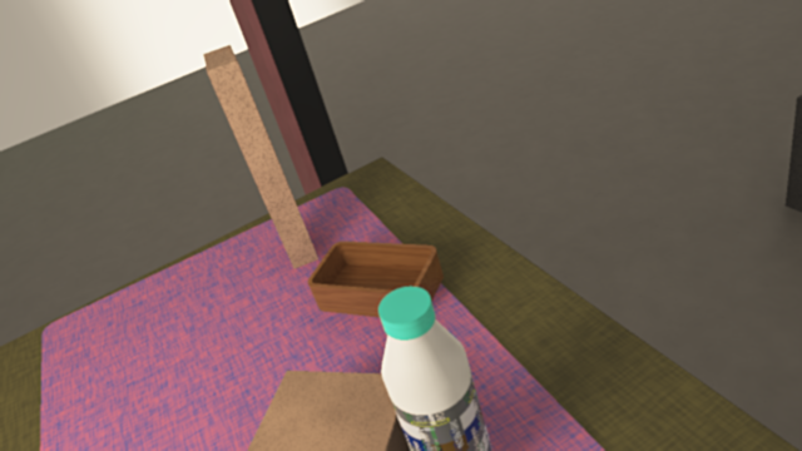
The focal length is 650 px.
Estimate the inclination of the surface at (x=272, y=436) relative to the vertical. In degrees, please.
90
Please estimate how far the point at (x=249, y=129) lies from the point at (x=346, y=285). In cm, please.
17.6
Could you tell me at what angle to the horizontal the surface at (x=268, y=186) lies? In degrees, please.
90
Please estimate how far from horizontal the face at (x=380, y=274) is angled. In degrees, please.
0
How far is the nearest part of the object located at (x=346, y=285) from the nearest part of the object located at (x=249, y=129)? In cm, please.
3.8
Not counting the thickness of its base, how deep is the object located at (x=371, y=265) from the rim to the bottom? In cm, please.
2.8
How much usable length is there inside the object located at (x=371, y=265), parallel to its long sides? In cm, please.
10.6
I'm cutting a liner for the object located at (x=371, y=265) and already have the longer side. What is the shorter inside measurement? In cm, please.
6.0
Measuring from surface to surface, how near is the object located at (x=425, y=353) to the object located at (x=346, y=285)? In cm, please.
13.2
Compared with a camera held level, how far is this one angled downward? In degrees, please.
34
